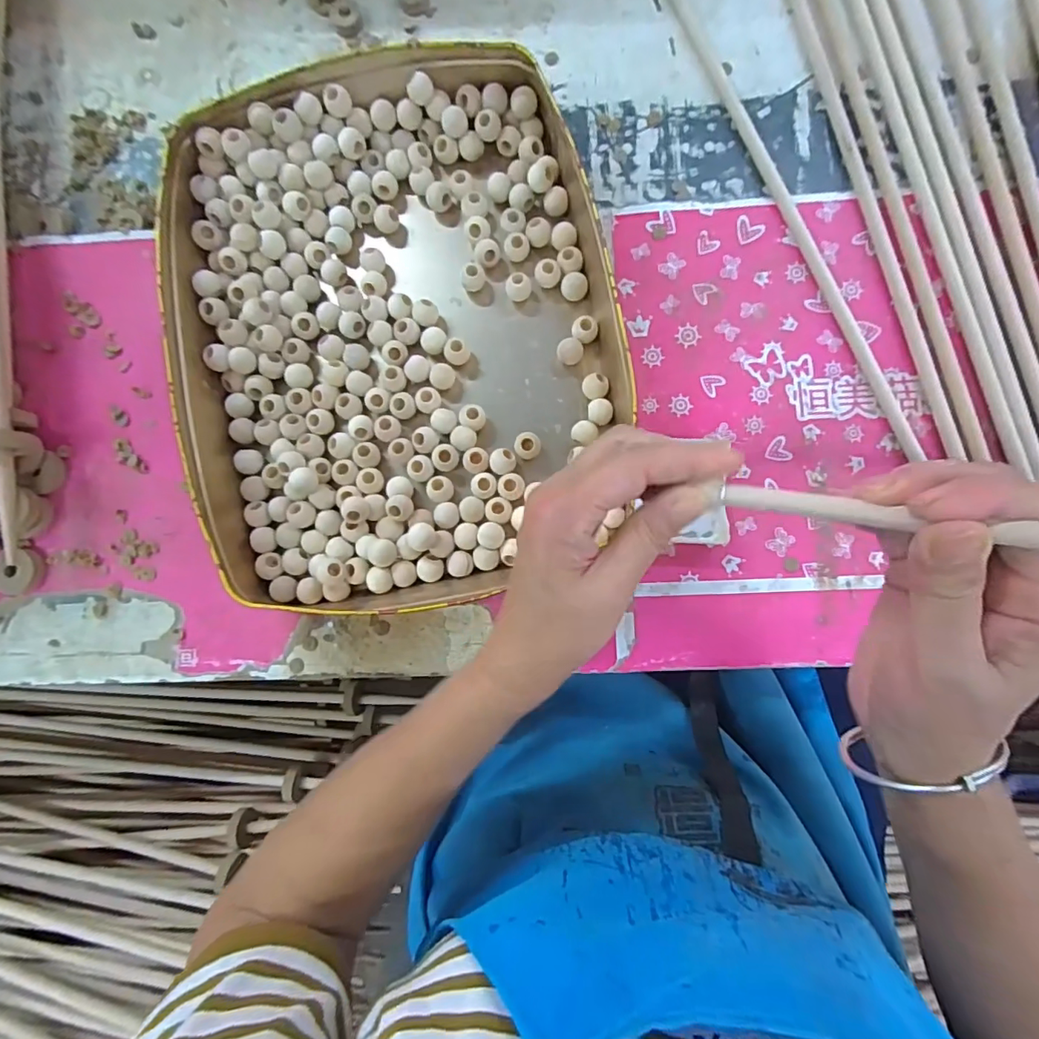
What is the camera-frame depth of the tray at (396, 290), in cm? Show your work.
Edges: (400, 44), (400, 611)
Actual size across the view ≈ 41.1 cm
Size in pixels = 611 - 44 = 567 px
Focal length ≈ 510 px
Distance from the camera = focal length × actual size / size in pixels = 510 × 41.1 / 567 = 37.0 cm
